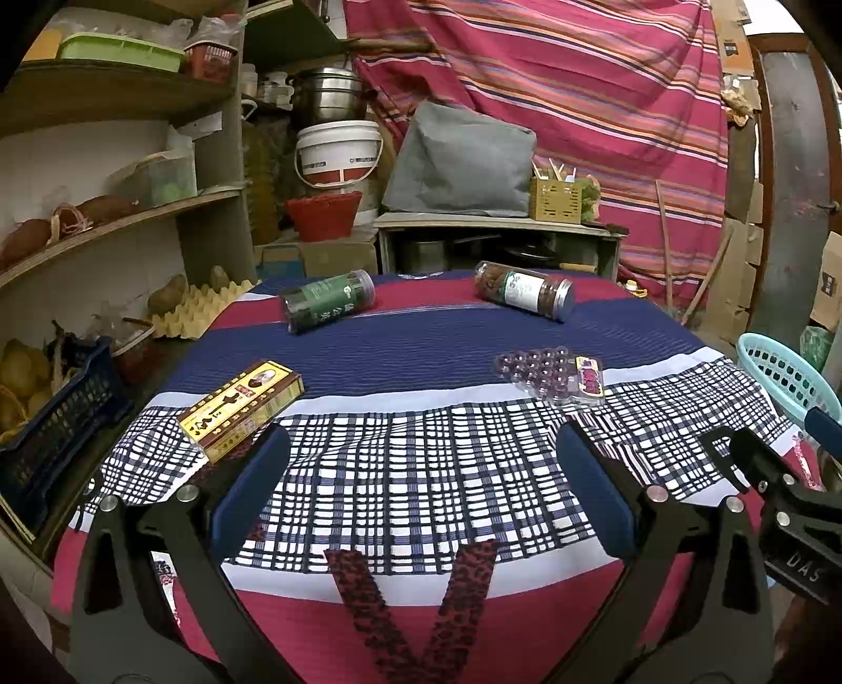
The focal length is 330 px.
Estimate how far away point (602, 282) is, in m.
0.53
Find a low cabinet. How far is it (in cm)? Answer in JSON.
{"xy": [495, 237], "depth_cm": 101.0}
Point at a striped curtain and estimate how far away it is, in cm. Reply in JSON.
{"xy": [579, 106], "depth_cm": 96.7}
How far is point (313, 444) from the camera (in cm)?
23.9
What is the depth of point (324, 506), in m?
0.19
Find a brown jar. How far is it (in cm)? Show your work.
Position in the image: (524, 291)
Endpoints: (519, 309), (528, 270)
Size in pixels = sqrt((528 - 519)^2 + (309 - 270)^2) = 40 px
Actual size: about 5.6 cm
Distance = focal length * actual size / size in pixels = 330 * 5.6 / 40 = 46.2 cm
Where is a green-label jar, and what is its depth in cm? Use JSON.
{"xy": [328, 301], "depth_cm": 41.9}
